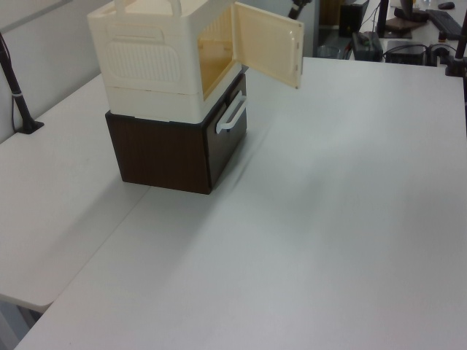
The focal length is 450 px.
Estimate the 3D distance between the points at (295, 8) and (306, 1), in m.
0.03
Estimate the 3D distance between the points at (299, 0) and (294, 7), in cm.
4.2
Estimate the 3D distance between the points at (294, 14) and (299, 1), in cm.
4.3
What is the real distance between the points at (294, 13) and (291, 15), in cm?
1.0
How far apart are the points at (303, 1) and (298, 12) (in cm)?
3.0
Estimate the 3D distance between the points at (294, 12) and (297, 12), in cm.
0.9
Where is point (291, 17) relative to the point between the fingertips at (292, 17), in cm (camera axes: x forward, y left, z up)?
-0.7, 0.3, -0.1
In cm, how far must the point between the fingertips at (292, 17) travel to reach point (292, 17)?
0.7
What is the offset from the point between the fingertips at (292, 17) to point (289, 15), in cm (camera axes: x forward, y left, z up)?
-0.5, 0.8, 0.4
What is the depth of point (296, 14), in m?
1.09
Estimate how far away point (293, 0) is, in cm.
106.0
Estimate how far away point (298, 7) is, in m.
1.08
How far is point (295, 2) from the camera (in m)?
1.06
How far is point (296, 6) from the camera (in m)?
1.08
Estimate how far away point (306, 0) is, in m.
1.08
